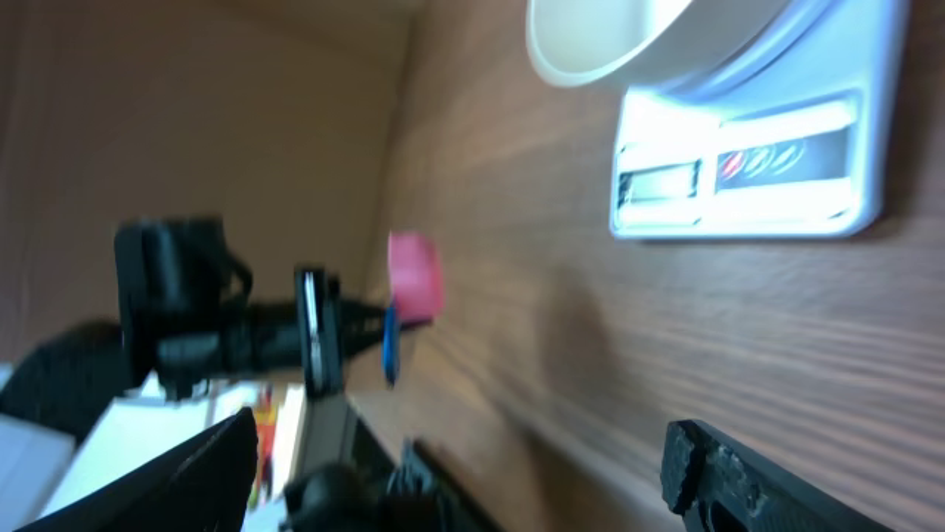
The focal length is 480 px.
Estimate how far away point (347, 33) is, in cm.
92.8
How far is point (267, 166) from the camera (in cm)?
87.9
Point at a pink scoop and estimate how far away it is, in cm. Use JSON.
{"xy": [415, 274], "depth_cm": 35.9}
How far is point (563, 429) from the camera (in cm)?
37.4
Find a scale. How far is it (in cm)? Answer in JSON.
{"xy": [749, 160], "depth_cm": 24.6}
